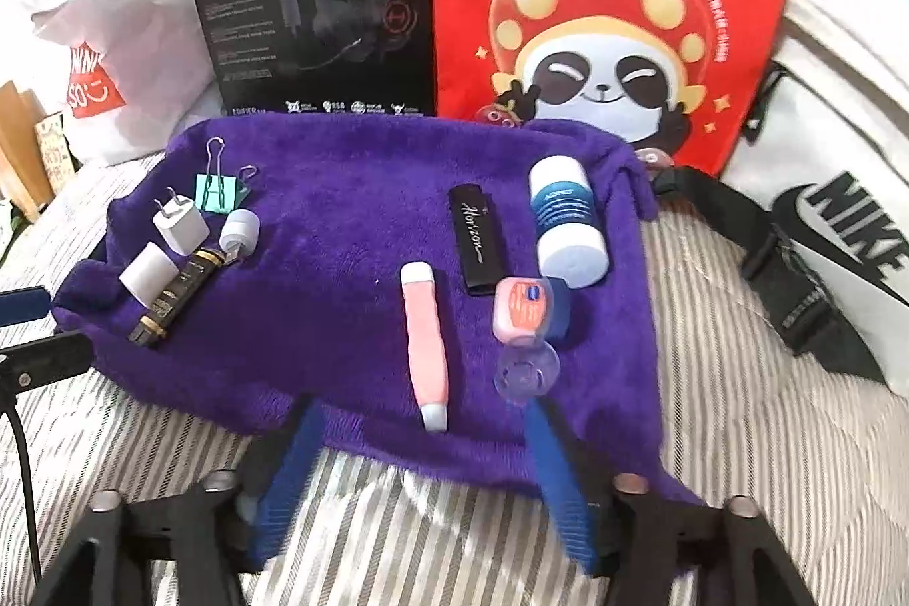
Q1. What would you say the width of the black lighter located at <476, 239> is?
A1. 2.3 centimetres

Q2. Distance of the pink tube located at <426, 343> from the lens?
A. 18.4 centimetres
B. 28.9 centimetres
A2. A

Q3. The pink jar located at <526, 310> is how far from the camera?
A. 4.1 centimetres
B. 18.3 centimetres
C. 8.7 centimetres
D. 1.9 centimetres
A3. B

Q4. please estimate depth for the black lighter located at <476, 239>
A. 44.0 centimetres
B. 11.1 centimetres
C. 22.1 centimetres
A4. C

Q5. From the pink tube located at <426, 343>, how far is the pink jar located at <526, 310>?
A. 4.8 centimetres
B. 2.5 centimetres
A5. A

